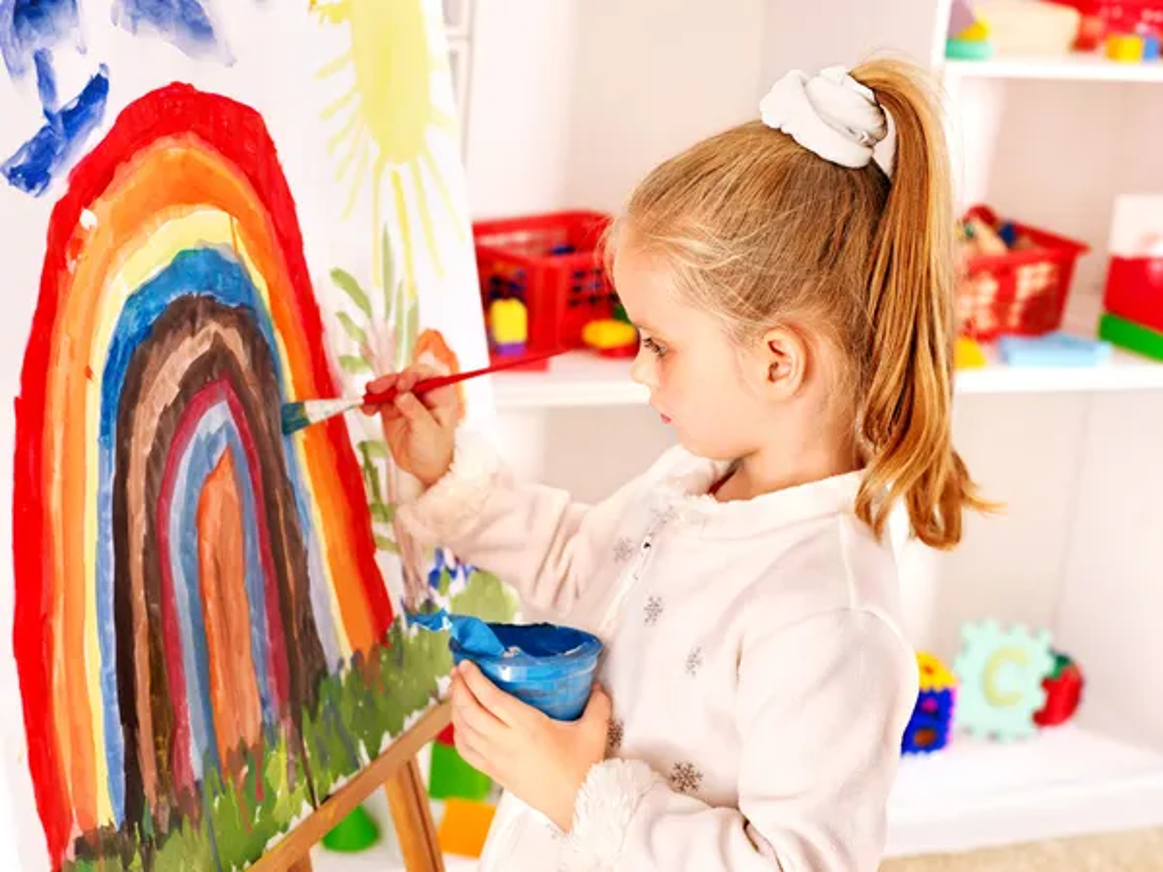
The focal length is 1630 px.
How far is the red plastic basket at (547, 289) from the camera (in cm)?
204.5
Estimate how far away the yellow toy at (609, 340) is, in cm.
206.8
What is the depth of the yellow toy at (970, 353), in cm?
214.6
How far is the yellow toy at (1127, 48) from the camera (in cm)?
215.5
